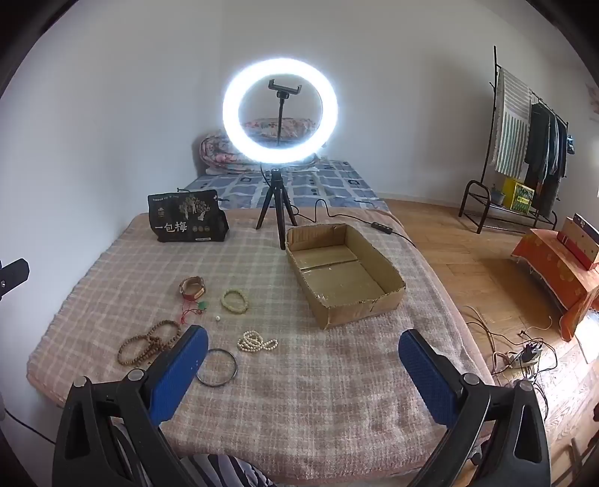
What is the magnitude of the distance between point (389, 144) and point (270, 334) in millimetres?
1839

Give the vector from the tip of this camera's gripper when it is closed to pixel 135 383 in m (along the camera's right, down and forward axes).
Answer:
(-0.059, 0.007, -0.072)

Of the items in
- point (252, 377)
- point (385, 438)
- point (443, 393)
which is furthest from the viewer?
point (252, 377)

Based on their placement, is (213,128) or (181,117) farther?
(213,128)

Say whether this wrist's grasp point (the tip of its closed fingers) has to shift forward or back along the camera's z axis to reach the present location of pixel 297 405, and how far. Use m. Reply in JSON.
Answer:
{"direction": "forward", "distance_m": 0.143}

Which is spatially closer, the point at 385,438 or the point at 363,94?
the point at 385,438

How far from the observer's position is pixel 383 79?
1.301 meters

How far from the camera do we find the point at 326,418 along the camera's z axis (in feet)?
0.840

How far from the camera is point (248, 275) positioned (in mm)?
496

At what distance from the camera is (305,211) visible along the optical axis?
77.9cm

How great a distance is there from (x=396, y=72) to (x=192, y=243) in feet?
6.243

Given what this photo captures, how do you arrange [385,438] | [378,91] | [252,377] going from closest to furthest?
[385,438], [252,377], [378,91]

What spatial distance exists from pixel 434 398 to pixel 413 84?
6.915ft

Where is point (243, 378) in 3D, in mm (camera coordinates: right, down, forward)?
(-86, 175, 304)

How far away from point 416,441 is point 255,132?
1.400 m

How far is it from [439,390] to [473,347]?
41.4cm

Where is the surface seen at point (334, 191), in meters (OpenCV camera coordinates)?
(0.155, -0.321, 1.027)

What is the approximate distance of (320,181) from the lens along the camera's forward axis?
45.44 inches

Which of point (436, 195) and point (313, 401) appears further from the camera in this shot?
point (436, 195)

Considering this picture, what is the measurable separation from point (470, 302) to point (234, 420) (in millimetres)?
1090

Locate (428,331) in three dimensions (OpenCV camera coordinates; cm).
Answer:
(23.8, 13.2, 36.9)

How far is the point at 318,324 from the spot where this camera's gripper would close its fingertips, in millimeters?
273

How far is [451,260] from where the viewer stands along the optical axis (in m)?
1.152

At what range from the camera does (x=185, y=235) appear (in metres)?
0.598

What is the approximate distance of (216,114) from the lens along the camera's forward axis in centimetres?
140.7

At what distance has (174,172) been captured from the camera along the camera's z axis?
997mm

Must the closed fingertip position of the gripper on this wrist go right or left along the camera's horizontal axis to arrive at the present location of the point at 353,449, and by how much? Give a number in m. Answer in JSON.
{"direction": "right", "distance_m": 0.065}
